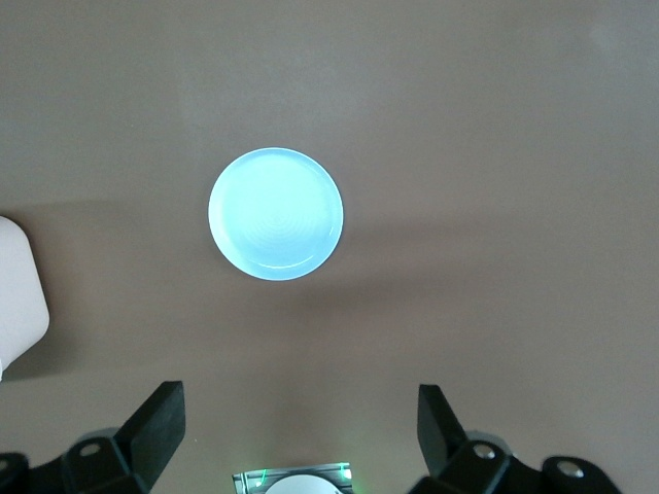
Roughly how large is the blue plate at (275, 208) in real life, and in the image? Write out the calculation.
Actual span ≈ 18.2 cm
Opposite edges: (209, 214), (342, 214)
Span in the image = 342 − 209 = 133 px
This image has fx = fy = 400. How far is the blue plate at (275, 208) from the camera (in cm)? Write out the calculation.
Depth = focal length × actual span / span in the image = 400 × 18.2 / 133 = 54.7 cm
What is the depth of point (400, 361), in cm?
62.2
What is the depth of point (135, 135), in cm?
53.3
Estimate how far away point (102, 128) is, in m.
0.53
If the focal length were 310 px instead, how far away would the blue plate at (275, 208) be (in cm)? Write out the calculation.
Depth = focal length × actual span / span in the image = 310 × 18.2 / 133 = 42.4 cm
